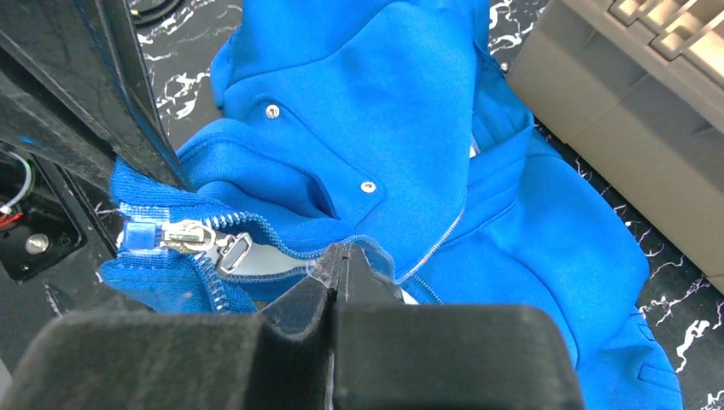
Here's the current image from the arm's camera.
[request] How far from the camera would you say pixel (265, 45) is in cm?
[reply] Around 37.8 cm.
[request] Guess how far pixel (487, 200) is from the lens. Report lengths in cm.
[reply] Around 35.9 cm.
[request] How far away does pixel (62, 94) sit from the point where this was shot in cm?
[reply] Around 8.6 cm.
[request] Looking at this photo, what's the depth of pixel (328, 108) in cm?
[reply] Around 36.3 cm.
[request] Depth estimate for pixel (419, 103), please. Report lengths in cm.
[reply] Around 33.0 cm.
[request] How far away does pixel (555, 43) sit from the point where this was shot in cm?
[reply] Around 35.2 cm.
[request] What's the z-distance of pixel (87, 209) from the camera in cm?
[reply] Around 37.7 cm.
